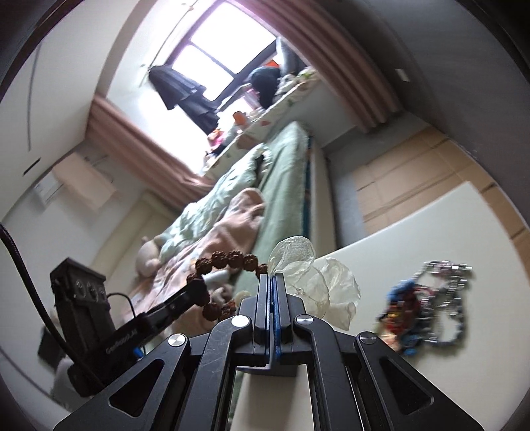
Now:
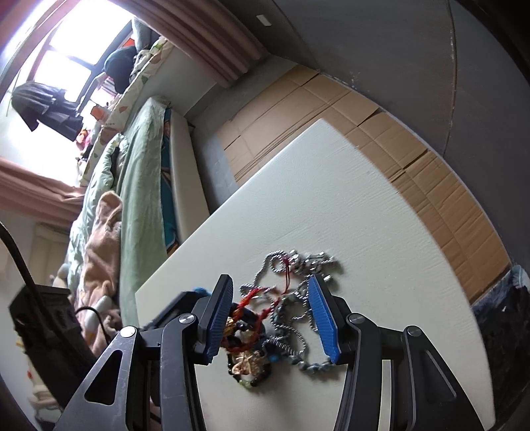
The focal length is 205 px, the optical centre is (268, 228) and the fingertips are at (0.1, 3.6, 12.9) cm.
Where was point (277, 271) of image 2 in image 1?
[432, 273]
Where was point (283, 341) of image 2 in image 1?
[427, 322]
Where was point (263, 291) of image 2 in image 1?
[420, 286]
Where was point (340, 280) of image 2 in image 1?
[473, 283]
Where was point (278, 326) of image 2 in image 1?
[427, 309]
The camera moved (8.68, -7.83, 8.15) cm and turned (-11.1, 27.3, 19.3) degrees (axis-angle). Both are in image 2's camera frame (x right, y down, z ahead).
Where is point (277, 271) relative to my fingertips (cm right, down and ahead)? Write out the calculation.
Match in image 1: (432, 273)
Lens distortion: large, but it mostly cancels out here
Without the rotation = (432, 273) rotated by (11.1, -27.3, -19.3) degrees = (308, 197)
Shift in y = 197 - 271 = -74 px
Pixels from centre = 197 - 228 = -31 px
Depth = (focal length * move down - pixels from centre * move ahead) / shift = (205 * (-7.83) - (-31) * 8.15) / (-74) = (-1605.15 - (-252.65)) / (-74) = -1352.5 / (-74) = 18.3 cm
Right of the camera = (x - centre x) * depth / focal length = (277 - 268) * 18.3 / 205 = 0.8 cm
Down from the camera = (y - centre y) * depth / focal length = (271 - 228) * 18.3 / 205 = 3.8 cm
Offset = (right, down, depth) - fingertips = (0.8, 3.8, 18.3) - (0.1, 3.6, 12.9) = (0.7, 0.2, 5.4) cm
Between the fingers? no
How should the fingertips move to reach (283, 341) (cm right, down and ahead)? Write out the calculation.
Match in image 1: (427, 322)
Lens distortion: large, but it mostly cancels out here
Without the rotation = (427, 322) rotated by (11.1, -27.3, -19.3) degrees = (314, 234)
Shift in y = 234 - 341 = -107 px
Pixels from centre = 234 - 228 = 6 px
Depth = (focal length * move down - pixels from centre * move ahead) / shift = (205 * (-7.83) - 6 * 8.15) / (-107) = (-1605.15 - 48.9) / (-107) = -1654.05 / (-107) = 15.5 cm
Right of the camera: about 1.3 cm
Down from the camera: about 9.7 cm
Offset = (right, down, depth) - fingertips = (1.3, 9.7, 15.5) - (0.1, 3.6, 12.9) = (1.2, 6.1, 2.6) cm
Between the fingers? no
